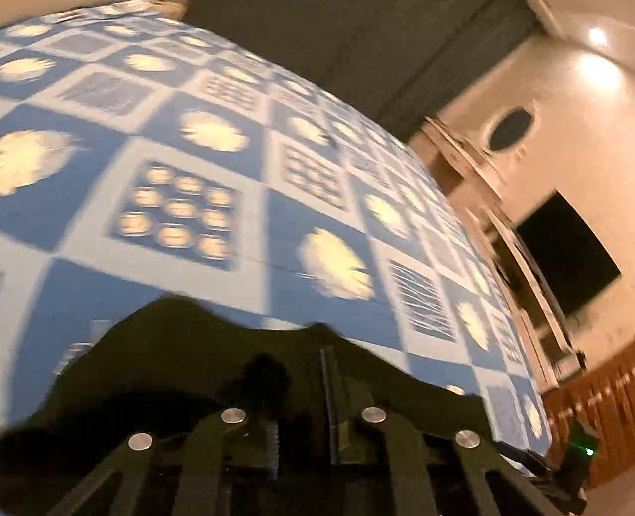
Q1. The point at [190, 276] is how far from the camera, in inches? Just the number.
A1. 11.3

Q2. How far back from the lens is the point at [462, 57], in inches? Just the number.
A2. 95.2

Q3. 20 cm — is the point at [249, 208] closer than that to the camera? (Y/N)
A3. N

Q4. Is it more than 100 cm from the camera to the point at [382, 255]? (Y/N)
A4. N

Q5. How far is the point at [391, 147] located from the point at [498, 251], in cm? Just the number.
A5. 125.9

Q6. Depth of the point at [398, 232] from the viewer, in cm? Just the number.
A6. 69.7

